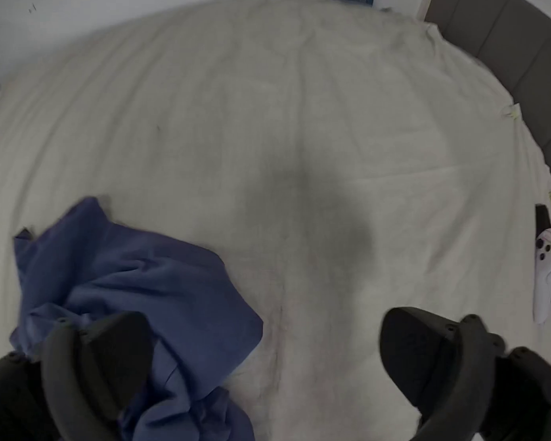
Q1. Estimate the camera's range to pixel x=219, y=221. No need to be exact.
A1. About 19 centimetres from the camera.

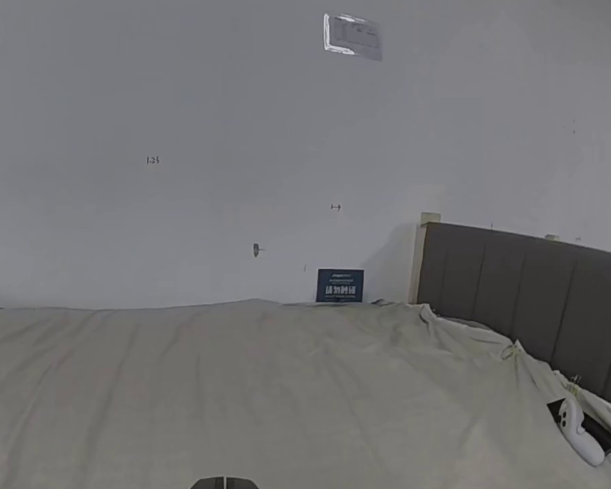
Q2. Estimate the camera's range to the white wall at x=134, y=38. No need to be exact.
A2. About 106 centimetres from the camera.

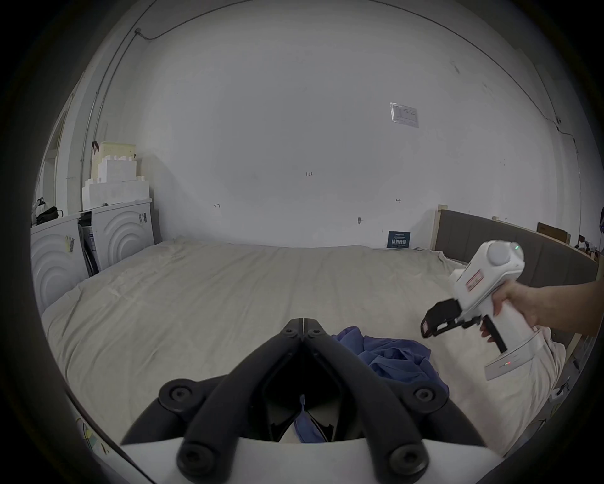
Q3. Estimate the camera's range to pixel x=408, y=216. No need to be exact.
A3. About 109 centimetres from the camera.

